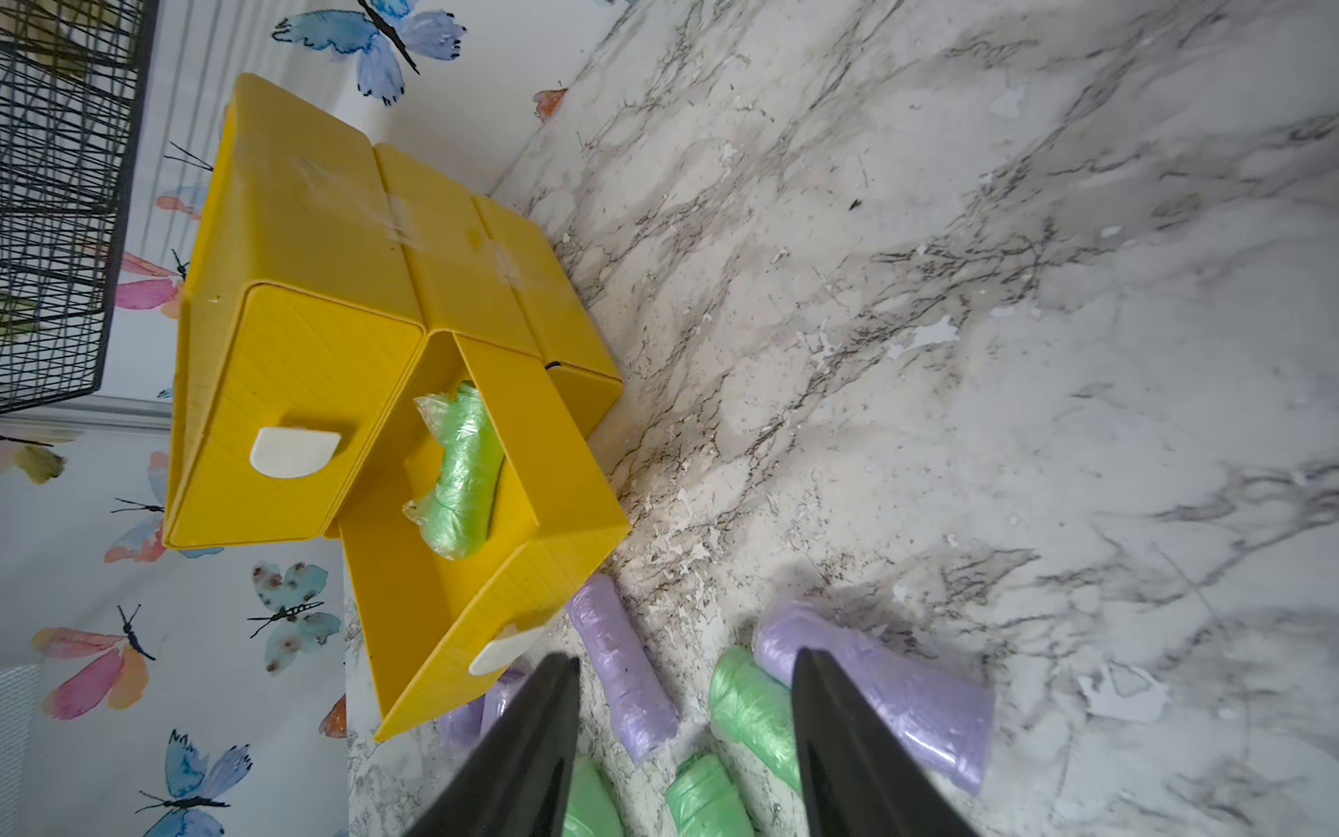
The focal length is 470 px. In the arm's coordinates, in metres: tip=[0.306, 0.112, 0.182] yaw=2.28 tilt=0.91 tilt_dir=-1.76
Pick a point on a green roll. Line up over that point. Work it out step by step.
Green roll: pixel (453, 513)
Spot straight below the gripper: (900, 588)
Offset right in the picture ≈ -0.232 m
Offset up in the picture ≈ 0.032 m
Picture right, in the arm's axes = (cos(yaw), sin(yaw)) = (cos(2.28), sin(2.28)) = (-0.651, 0.759)
Picture up, in the arm's axes = (-sin(yaw), cos(yaw)) = (-0.759, -0.651)
Move = offset right * picture right + offset up * picture up = -0.232 * (-0.651, 0.759) + 0.032 * (-0.759, -0.651) = (0.127, -0.197) m
New position = tip + move = (0.306, 0.112) + (0.127, -0.197) = (0.433, -0.085) m
Distance to move = sqrt(0.127^2 + (-0.197)^2) = 0.234 m
Lined up already (within 0.02 m)? 0.234 >= 0.02, so no
